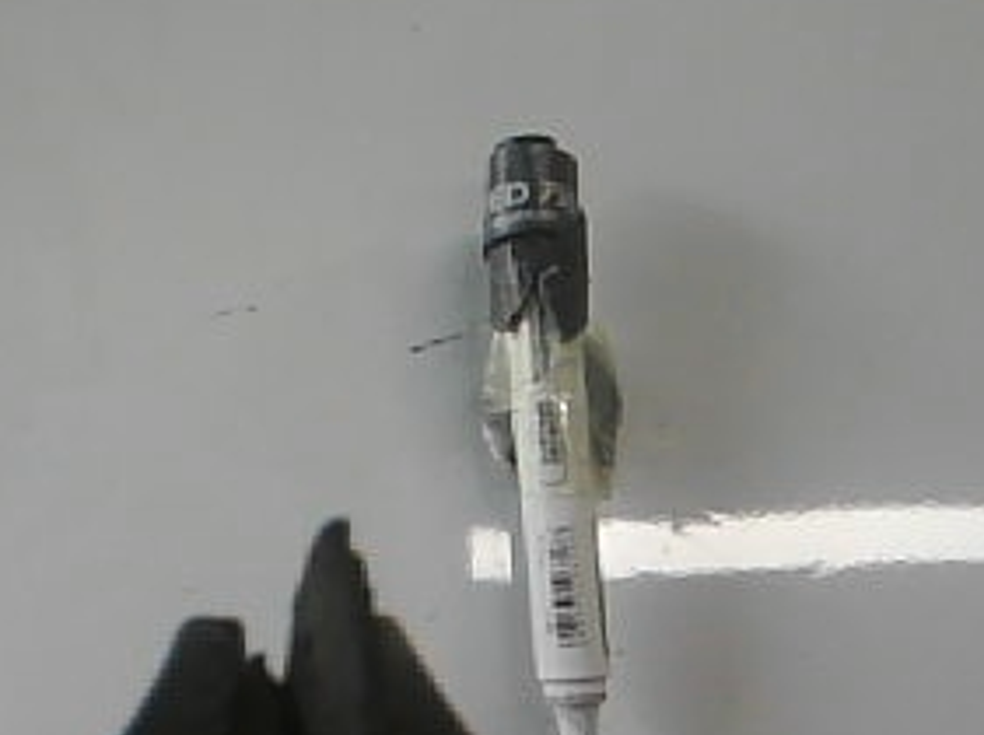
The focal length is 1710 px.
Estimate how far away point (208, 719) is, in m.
0.100
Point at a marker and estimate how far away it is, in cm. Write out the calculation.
Location: (548, 355)
Edge pixels: (516, 137), (600, 705)
Size in the image = sqrt((600 - 516)**2 + (705 - 137)**2) = 574 px
Actual size ~ 11.6 cm
Depth = focal length * actual size / size in the image = 1710 * 11.6 / 574 = 34.6 cm
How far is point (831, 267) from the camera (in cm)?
37.7
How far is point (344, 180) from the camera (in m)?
0.387
